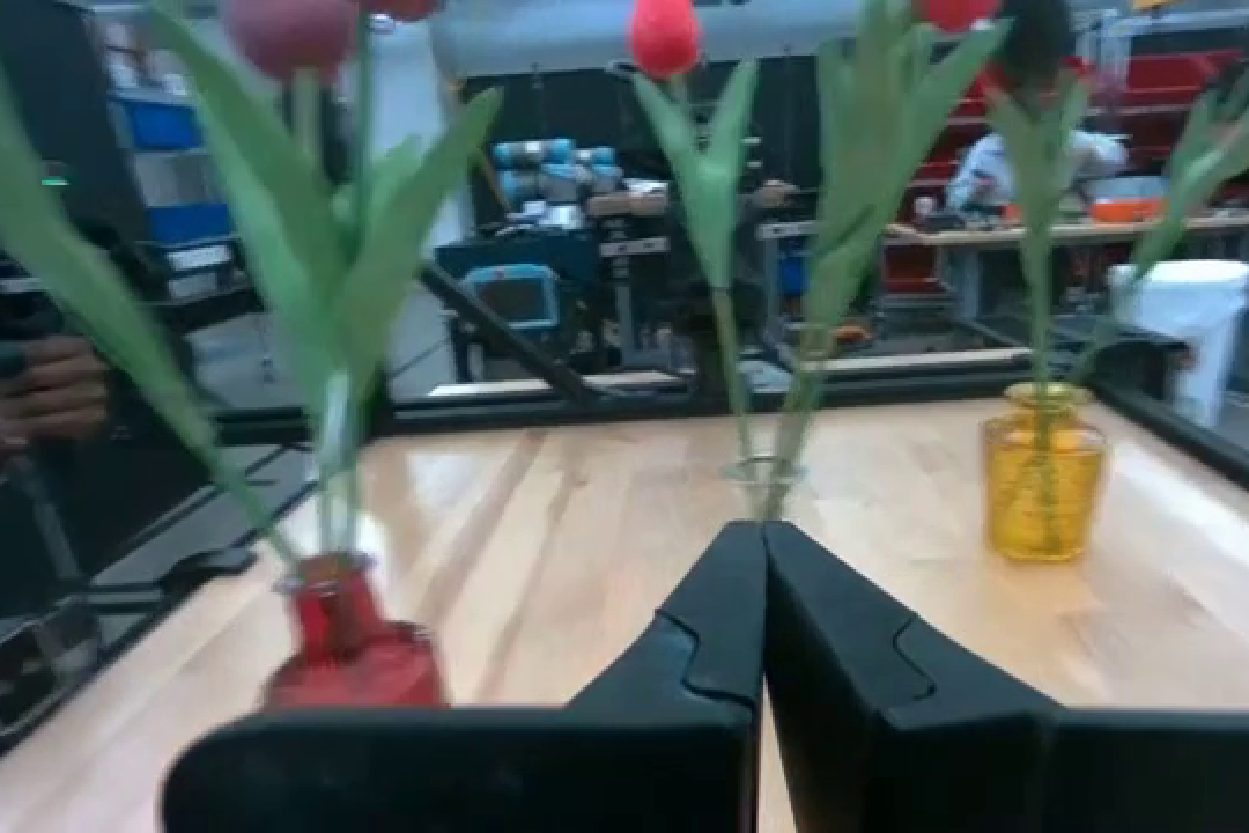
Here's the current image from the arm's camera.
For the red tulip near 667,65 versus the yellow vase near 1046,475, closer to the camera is the red tulip.
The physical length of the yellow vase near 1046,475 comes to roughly 10 cm.
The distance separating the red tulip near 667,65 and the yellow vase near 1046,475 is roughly 31 cm.
